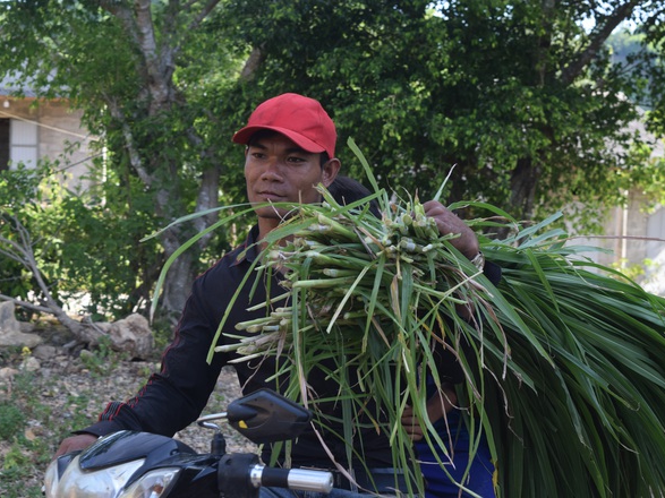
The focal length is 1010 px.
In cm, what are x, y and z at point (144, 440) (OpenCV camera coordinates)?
(-39, 39, 207)

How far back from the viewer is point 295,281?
2.27 metres

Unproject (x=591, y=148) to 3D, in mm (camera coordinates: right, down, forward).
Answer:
(2829, -1093, 10928)

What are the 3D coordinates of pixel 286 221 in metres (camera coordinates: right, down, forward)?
(-0.12, -0.07, 2.51)

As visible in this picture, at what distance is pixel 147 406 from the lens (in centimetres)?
286

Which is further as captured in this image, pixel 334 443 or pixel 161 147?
pixel 161 147

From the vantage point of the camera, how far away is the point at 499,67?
9.70m

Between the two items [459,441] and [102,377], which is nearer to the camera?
[459,441]

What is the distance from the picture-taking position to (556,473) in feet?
8.82

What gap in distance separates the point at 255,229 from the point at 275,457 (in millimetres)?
1037

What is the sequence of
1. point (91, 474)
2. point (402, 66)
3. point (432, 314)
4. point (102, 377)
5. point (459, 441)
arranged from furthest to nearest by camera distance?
point (402, 66)
point (102, 377)
point (459, 441)
point (432, 314)
point (91, 474)

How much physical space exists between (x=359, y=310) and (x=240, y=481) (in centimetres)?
51

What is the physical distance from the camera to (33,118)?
66.0 ft

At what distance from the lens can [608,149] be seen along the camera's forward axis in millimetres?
11658

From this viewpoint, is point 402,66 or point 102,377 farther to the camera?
point 402,66

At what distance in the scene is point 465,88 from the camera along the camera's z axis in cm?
951

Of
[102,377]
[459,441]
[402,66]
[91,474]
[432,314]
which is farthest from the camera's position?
[402,66]

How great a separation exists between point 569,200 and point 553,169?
1.89ft

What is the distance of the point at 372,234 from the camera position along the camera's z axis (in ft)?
7.55

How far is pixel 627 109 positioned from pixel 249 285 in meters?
8.22

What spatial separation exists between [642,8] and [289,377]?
8995 mm

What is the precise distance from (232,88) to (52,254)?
237 cm

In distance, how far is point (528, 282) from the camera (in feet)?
8.70
